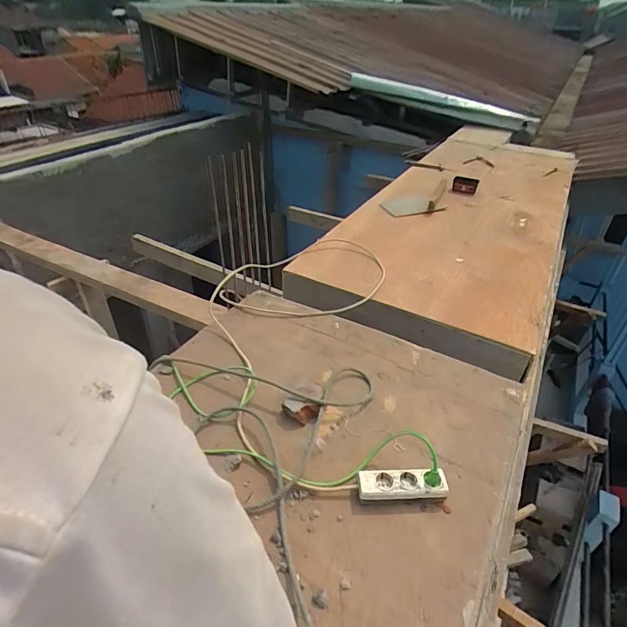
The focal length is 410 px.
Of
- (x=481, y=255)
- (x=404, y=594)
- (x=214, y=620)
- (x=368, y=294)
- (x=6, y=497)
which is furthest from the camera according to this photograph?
(x=481, y=255)

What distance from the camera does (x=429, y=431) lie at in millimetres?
1014

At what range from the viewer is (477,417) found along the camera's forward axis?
41.16 inches

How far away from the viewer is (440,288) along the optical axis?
59.60 inches

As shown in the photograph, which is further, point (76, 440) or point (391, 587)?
point (391, 587)

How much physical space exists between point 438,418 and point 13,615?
1045mm

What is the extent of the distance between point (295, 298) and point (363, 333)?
1.204 ft

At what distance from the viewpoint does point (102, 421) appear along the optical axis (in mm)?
121

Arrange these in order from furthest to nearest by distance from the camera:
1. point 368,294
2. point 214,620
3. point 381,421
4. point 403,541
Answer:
point 368,294, point 381,421, point 403,541, point 214,620

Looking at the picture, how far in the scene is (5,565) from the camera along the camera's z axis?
92 mm

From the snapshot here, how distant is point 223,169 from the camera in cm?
132.5

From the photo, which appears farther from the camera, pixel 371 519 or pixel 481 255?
pixel 481 255

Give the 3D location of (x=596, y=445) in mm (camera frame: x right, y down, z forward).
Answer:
(1142, 531, 1649)

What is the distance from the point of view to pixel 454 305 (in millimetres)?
1443

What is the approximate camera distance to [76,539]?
10.6 cm

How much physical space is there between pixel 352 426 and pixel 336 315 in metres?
0.437

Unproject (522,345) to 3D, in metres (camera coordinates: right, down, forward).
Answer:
(0.669, 0.102, 1.311)

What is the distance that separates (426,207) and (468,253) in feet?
1.382

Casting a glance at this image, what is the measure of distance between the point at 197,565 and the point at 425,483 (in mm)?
810

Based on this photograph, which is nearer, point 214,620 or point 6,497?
point 6,497

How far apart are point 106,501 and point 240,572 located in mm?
96

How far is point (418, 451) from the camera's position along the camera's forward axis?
0.959 m

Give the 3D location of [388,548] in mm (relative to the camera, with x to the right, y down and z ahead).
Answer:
(145, 457, 796)
